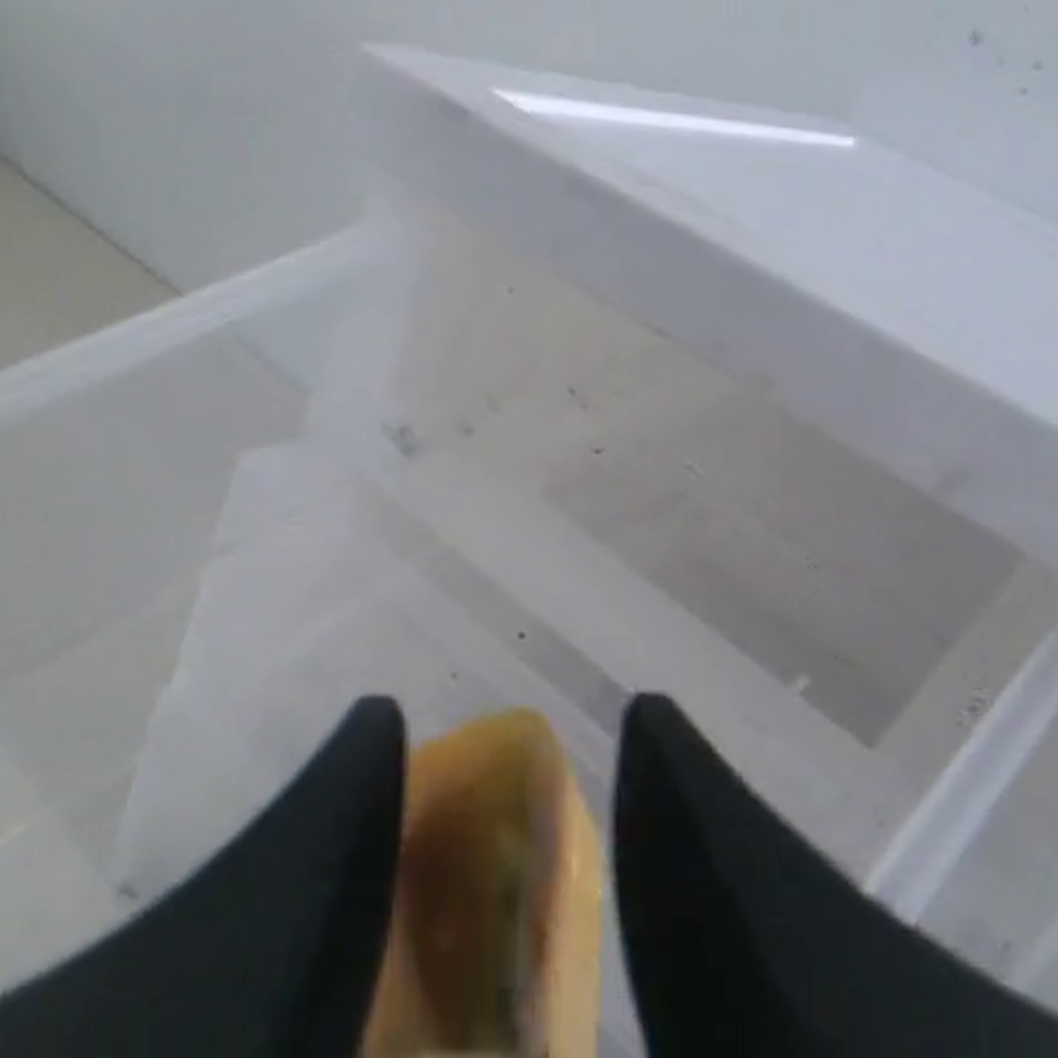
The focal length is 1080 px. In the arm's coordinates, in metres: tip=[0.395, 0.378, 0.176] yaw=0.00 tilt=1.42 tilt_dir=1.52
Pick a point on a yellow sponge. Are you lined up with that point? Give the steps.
Yellow sponge: at (483, 871)
Spot straight below the gripper: below the image
Error right in the image ≈ -0.004 m
Error up in the image ≈ -0.013 m (as if seen from straight overhead; perspective puts the point's pixel above the landing spot)
Image right, in the arm's axes = (cos(yaw), sin(yaw)) = (cos(0.00), sin(0.00)) = (1.000, 0.000)
Image up, in the arm's axes = (-sin(yaw), cos(yaw)) = (0.000, 1.000)
Move = error right × image right + error up × image up = -0.004 × (1.000, 0.000) + (-0.013) × (0.000, 1.000) = (-0.004, -0.013) m
Target = tip + move = (0.395, 0.378) + (-0.004, -0.013) = (0.391, 0.365) m
Length of the move = √((-0.004)² + (-0.013)²) = 0.014 m
Lined up (within 0.02 m)? 0.014 < 0.02, so yes
